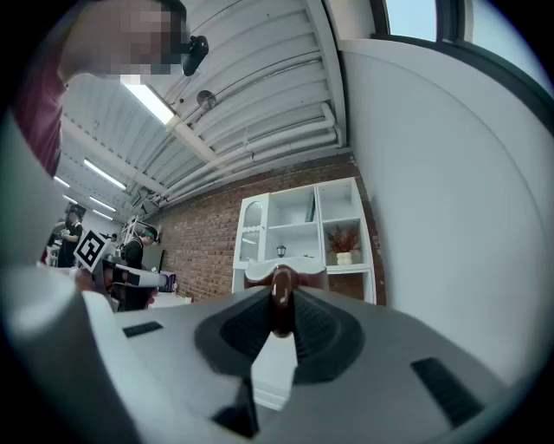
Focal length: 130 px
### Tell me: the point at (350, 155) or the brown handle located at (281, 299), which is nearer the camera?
the brown handle located at (281, 299)

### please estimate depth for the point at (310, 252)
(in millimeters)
1070 mm

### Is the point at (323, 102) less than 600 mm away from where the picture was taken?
no

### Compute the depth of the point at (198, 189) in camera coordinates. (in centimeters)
209.7 cm

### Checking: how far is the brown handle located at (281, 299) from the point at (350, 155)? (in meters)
1.760 m

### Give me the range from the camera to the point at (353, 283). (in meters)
0.912 m

